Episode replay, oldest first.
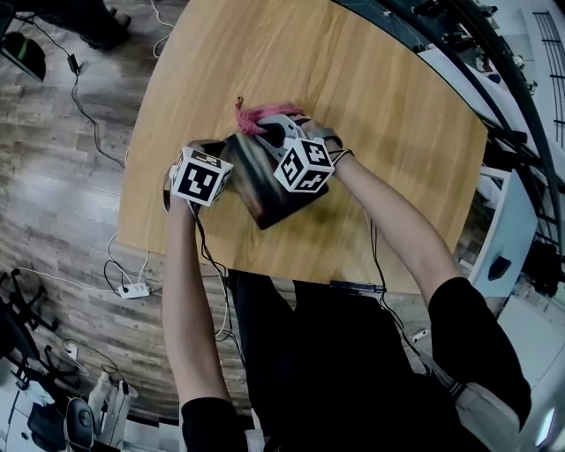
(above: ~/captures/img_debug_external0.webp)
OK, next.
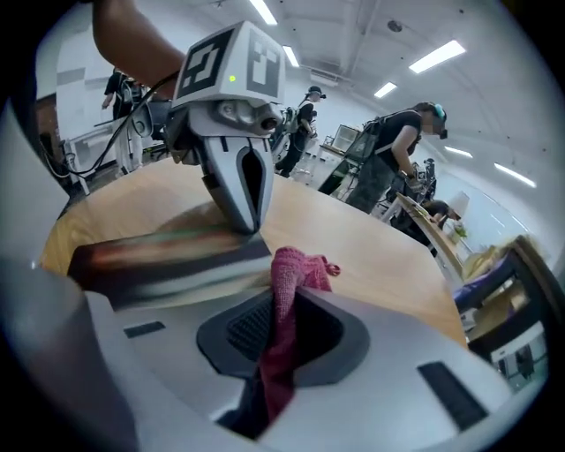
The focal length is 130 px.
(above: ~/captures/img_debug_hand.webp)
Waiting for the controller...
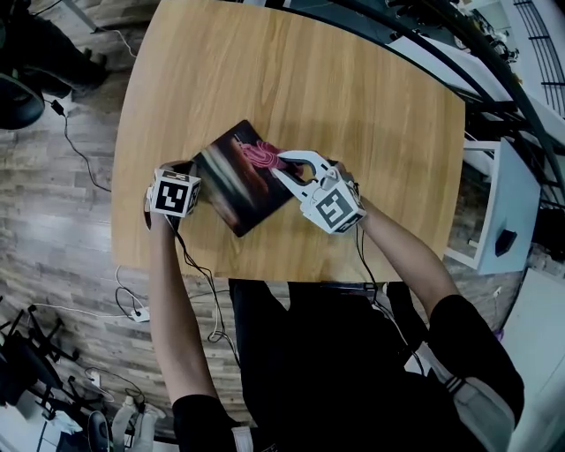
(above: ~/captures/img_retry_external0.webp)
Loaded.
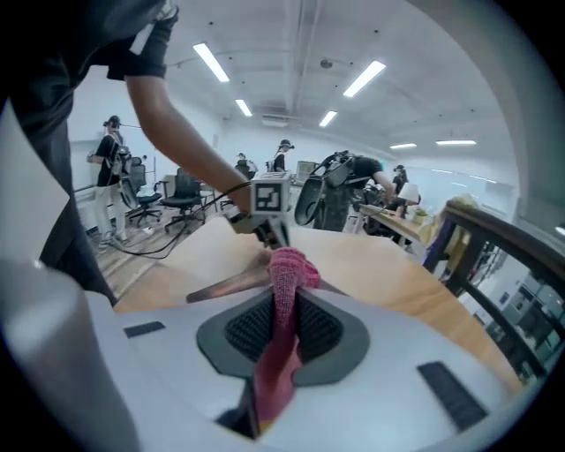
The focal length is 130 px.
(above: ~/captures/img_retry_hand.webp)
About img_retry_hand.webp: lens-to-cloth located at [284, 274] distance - 10 cm
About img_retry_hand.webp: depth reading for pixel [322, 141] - 491 cm
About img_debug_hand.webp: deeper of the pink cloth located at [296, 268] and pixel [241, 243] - pixel [241, 243]
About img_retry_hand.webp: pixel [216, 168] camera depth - 24 cm
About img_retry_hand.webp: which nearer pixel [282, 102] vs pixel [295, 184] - pixel [295, 184]
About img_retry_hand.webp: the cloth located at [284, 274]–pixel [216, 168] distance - 25 cm
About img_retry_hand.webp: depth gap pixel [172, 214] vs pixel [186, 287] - 196 cm
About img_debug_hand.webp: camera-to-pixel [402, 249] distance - 25 cm
